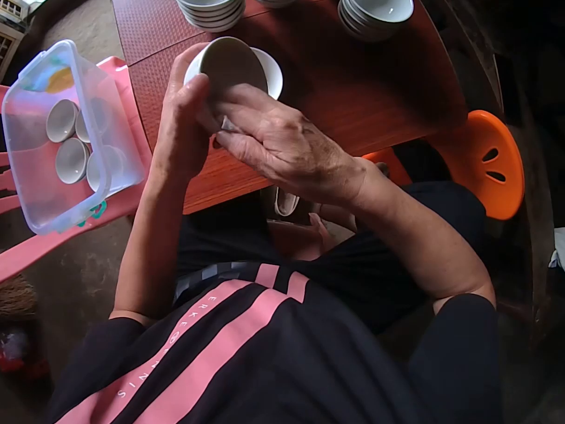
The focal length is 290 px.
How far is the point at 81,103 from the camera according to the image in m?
0.350

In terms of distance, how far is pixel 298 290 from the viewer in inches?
14.72

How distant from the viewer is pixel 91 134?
0.361 meters

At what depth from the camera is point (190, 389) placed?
0.603 ft

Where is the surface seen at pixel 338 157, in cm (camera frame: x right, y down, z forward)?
(4.7, -4.5, 23.2)

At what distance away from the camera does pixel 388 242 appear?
27.3cm

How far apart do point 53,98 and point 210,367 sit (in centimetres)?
66.9

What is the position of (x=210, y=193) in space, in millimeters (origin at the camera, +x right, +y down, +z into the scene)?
(-115, -30, 452)

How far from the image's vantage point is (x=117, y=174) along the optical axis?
0.478 metres

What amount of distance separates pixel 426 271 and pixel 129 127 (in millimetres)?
579

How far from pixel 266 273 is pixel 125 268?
202mm

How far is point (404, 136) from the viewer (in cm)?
46.2

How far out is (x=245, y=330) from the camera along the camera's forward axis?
0.257m

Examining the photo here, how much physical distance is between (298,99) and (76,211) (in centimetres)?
40.6

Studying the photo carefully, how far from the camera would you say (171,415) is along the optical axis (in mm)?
159

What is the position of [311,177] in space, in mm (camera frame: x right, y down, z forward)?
(23, -27, 220)
